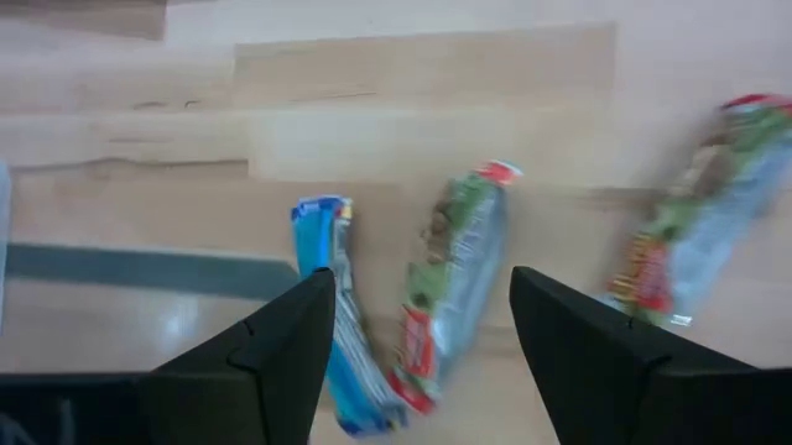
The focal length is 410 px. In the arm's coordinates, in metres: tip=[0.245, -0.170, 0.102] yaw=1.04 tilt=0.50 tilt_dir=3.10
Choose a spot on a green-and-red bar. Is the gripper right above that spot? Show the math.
Green-and-red bar: at (451, 291)
Spot straight below the gripper: (462, 270)
Offset right in the picture ≈ -0.006 m
Offset up in the picture ≈ -0.009 m
Picture right, in the arm's axes = (cos(yaw), sin(yaw)) = (cos(1.04), sin(1.04)) = (0.506, 0.862)
Picture up, in the arm's axes = (-sin(yaw), cos(yaw)) = (-0.862, 0.506)
Move = offset right * picture right + offset up * picture up = -0.006 * (0.506, 0.862) + (-0.009) * (-0.862, 0.506) = (0.005, -0.010) m
Target = tip + move = (0.245, -0.170) + (0.005, -0.010) = (0.250, -0.180) m
Distance to move = sqrt(0.005^2 + (-0.010)^2) = 0.011 m
Lined up (within 0.02 m)? 0.011 < 0.02, so yes
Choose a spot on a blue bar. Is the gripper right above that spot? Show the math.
Blue bar: at (350, 345)
Spot straight below the gripper: (462, 270)
Offset right in the picture ≈ -0.056 m
Offset up in the picture ≈ -0.037 m
Picture right, in the arm's axes = (cos(yaw), sin(yaw)) = (cos(1.04), sin(1.04)) = (0.506, 0.862)
Picture up, in the arm's axes = (-sin(yaw), cos(yaw)) = (-0.862, 0.506)
Move = offset right * picture right + offset up * picture up = -0.056 * (0.506, 0.862) + (-0.037) * (-0.862, 0.506) = (0.004, -0.067) m
Target = tip + move = (0.245, -0.170) + (0.004, -0.067) = (0.249, -0.237) m
Distance to move = sqrt(0.004^2 + (-0.067)^2) = 0.067 m
Lined up (within 0.02 m)? 0.067 >= 0.02, so no
